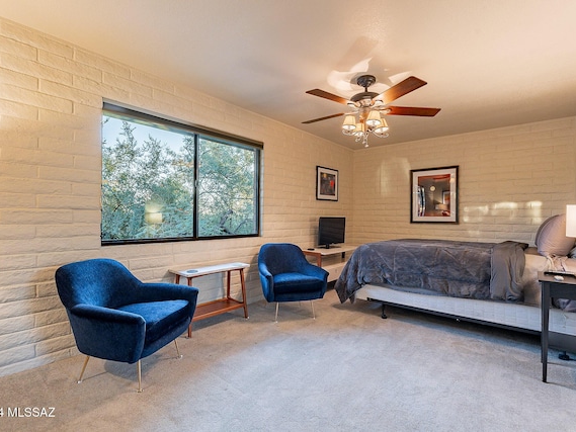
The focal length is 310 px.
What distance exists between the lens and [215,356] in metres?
2.56

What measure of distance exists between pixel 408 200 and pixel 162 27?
4575mm

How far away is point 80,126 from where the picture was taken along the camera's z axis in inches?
103

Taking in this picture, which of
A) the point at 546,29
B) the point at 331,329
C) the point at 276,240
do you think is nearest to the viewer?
the point at 546,29

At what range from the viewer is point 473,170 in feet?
15.9

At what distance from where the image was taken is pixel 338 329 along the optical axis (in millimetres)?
3197

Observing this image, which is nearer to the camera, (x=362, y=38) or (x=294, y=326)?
(x=362, y=38)

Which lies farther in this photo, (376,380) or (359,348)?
(359,348)

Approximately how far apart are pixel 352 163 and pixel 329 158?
0.85m

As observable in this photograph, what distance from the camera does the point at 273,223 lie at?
4.48 metres

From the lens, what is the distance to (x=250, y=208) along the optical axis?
4255 millimetres

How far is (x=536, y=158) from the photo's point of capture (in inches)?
171

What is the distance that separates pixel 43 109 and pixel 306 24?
2.11 metres

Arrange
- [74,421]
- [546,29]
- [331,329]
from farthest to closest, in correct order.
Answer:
1. [331,329]
2. [546,29]
3. [74,421]

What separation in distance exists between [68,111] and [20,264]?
1.25m

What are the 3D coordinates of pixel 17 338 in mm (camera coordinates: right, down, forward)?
(-1985, 900, 2287)

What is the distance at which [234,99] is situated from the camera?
3681 millimetres

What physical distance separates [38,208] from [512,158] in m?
5.70

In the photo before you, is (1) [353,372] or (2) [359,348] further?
(2) [359,348]

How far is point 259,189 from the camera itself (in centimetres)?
430

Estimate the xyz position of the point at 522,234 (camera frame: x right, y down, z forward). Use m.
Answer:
(3.42, 0.26, 4.47)

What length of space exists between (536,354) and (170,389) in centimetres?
296

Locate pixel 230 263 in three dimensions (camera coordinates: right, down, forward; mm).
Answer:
(-687, 568, 3698)
